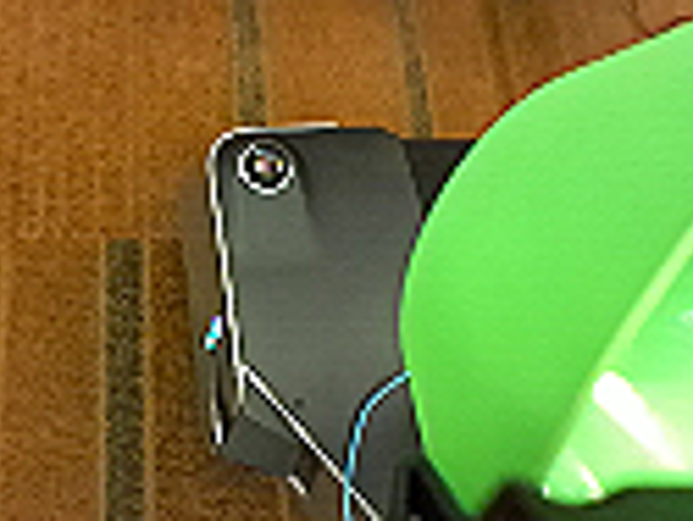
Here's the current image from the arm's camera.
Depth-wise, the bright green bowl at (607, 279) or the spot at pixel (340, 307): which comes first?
bright green bowl at (607, 279)
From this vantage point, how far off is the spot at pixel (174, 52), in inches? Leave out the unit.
33.3
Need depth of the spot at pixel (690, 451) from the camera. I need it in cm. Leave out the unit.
18.3
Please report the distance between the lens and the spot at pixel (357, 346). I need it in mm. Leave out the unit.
506
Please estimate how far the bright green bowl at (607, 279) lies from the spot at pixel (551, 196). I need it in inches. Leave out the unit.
1.1
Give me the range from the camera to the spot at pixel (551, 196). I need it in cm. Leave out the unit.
12.0
